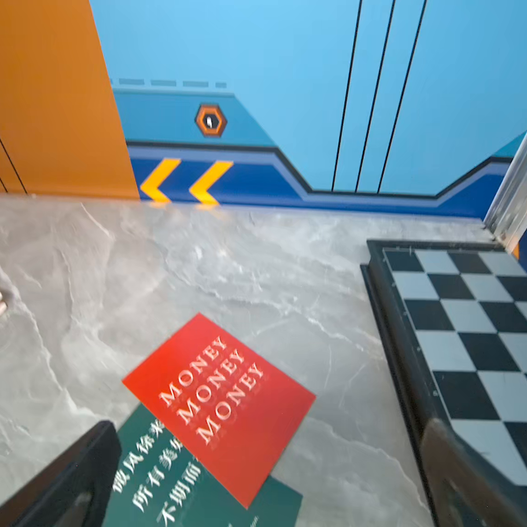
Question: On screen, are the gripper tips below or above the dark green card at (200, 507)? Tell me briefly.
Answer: The gripper tips appear above the dark green card at (200, 507) in the image.

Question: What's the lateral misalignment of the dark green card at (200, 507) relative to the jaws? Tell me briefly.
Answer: Maybe 46mm to the left.

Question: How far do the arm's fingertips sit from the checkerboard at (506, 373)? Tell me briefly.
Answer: Roughly 237mm.

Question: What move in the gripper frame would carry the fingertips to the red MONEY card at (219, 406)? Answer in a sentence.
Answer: The gripper should go 43mm to the left, 127mm down and 116mm forward.

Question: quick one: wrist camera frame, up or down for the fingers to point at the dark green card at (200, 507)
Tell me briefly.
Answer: Move down in the image.

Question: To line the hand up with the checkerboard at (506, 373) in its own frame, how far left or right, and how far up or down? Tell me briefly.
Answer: Go 184mm to the right and 93mm down.

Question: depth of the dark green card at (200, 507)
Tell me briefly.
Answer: Maybe 206mm.

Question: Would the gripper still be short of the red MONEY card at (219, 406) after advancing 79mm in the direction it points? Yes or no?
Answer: yes

